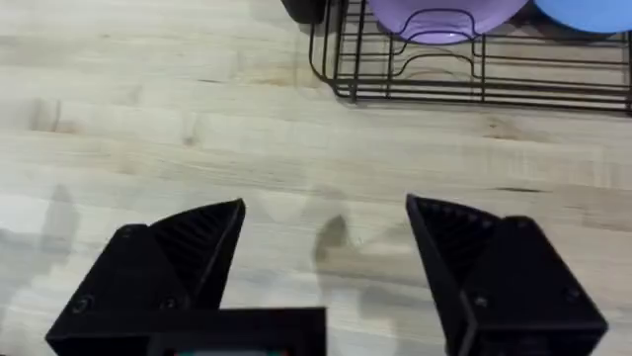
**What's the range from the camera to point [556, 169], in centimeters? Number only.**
41.3

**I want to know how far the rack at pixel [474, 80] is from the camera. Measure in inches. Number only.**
17.4

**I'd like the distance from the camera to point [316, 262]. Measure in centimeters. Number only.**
42.6

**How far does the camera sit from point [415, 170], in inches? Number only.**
17.0

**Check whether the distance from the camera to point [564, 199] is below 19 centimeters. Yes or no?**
no

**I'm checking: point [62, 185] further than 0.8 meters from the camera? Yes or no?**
no

